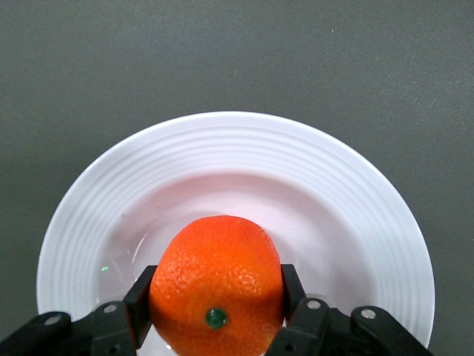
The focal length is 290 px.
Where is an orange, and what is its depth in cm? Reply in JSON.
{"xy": [216, 300], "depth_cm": 11.4}
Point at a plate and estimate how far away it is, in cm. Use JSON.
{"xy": [336, 219], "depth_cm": 15.8}
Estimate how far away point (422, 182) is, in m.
0.176
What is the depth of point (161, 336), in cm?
12.4
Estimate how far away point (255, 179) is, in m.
0.159
